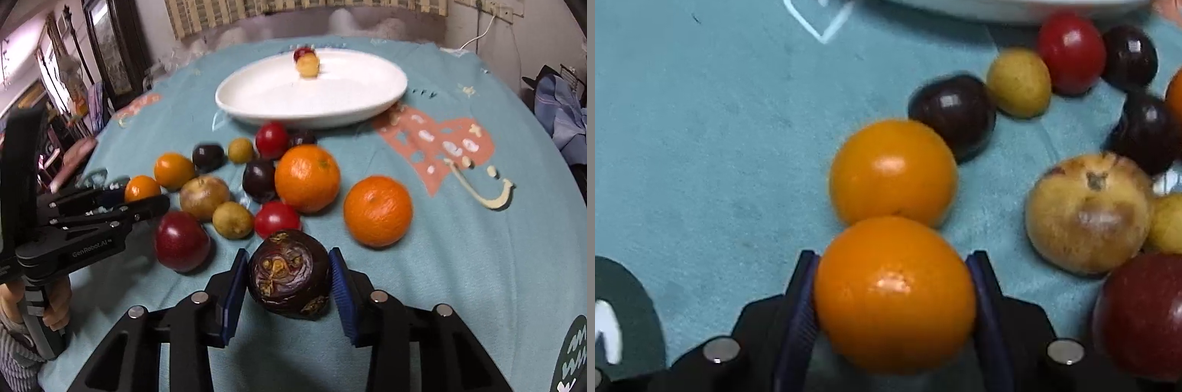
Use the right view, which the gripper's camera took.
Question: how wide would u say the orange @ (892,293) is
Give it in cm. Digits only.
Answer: 3.6

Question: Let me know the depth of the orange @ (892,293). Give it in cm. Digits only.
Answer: 9.3

